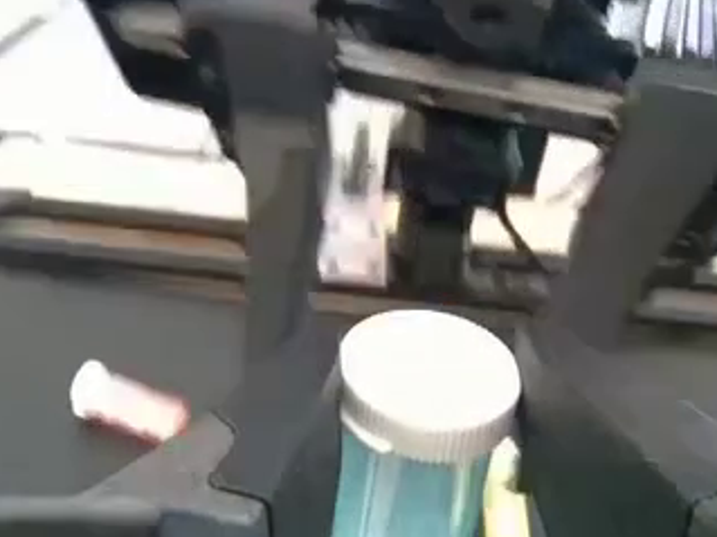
point x=142, y=52 depth (from camera) (metres):
0.175
Euclidean point x=151, y=396–point x=493, y=353 (metres):
0.348
shallower of point x=441, y=376 and point x=82, y=448:
point x=441, y=376
point x=151, y=396 z distance from camera (metres):
0.420
point x=297, y=524-to-point x=493, y=353 depth gap (metres):
0.034
point x=50, y=84 camera depth (metres):
2.644
